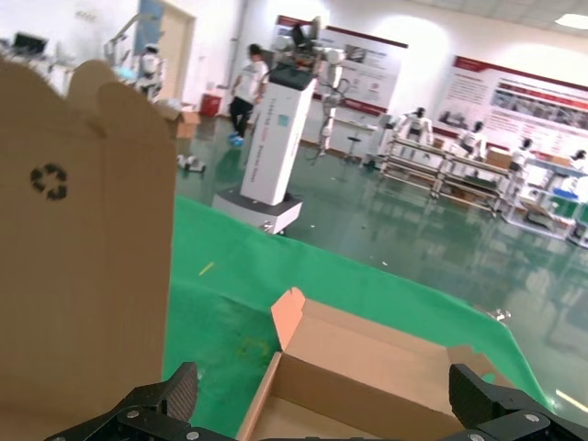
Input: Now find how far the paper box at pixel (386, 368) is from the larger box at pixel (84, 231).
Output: Straight line: 41.3 centimeters.
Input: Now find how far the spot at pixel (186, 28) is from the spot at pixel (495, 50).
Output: Straight line: 499.5 centimeters.
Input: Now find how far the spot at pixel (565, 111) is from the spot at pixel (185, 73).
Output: Straight line: 615.5 centimeters.
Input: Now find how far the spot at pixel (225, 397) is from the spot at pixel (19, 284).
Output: Straight line: 22.9 centimeters.
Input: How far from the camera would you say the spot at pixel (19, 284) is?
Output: About 23.0 centimeters from the camera.
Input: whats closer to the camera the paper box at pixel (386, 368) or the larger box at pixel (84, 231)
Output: The larger box, it seems.
